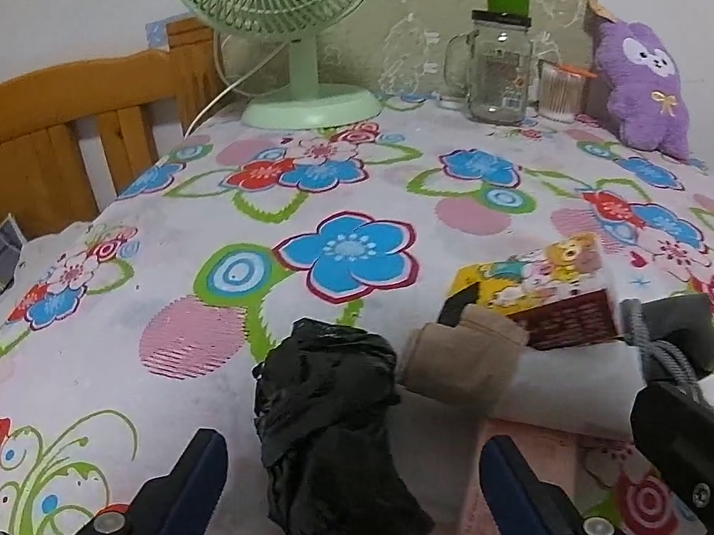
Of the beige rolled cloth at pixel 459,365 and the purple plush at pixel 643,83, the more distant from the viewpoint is the purple plush.
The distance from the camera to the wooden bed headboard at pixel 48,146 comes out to 60.9cm.
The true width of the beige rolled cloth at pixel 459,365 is 3.8cm.
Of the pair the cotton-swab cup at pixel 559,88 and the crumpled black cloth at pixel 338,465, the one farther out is the cotton-swab cup.
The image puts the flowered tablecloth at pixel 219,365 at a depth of 19.2cm.
